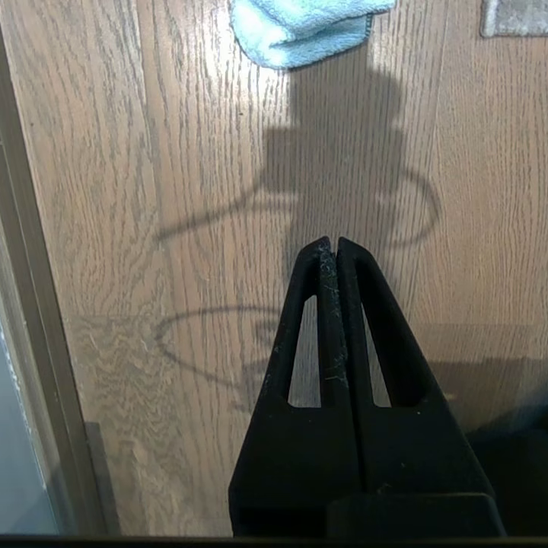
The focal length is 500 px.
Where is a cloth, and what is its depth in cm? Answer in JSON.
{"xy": [303, 27], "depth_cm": 37.5}
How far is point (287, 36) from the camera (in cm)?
38.6
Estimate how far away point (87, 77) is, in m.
0.425
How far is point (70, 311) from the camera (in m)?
0.523
